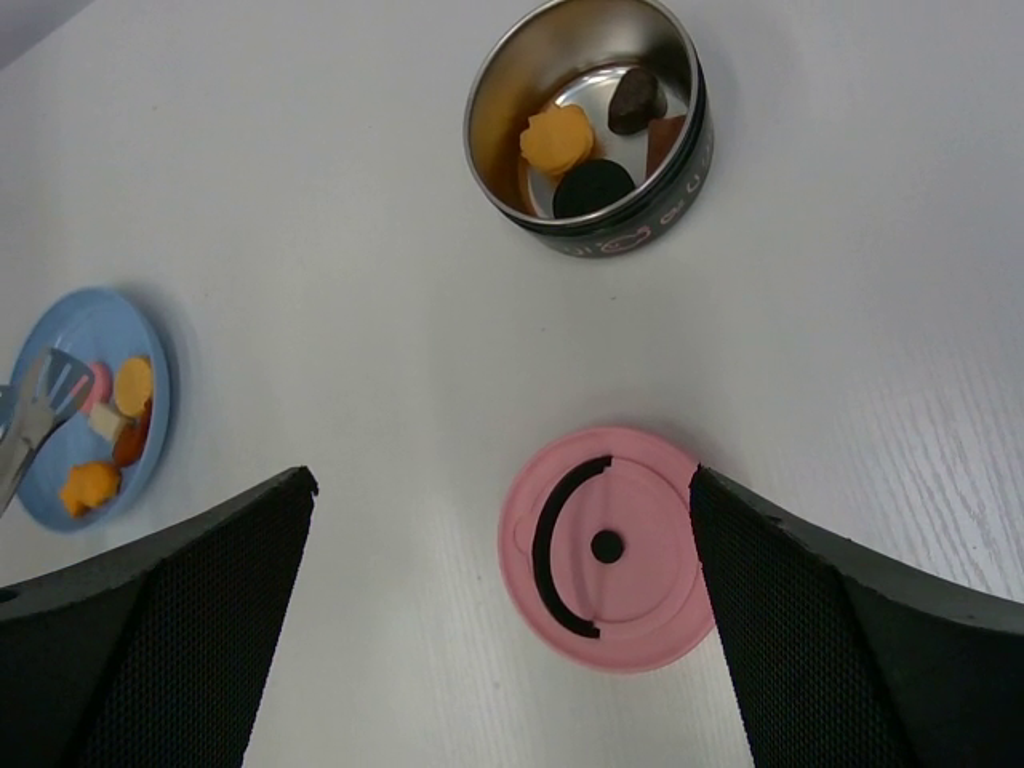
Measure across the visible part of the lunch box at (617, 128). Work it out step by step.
Physical span: about 12.3 cm
Edge pixels: (464, 128), (712, 128)
Span in the image = 712 - 464 = 248 px
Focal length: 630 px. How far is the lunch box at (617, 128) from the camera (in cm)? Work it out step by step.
Depth = focal length * physical span / span in the image = 630 * 12.3 / 248 = 31.2 cm
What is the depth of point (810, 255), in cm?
30.5
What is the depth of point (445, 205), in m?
0.398
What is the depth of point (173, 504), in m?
0.476
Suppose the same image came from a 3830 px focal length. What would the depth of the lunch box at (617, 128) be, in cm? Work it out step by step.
Depth = focal length * physical span / span in the image = 3830 * 12.3 / 248 = 190.0 cm
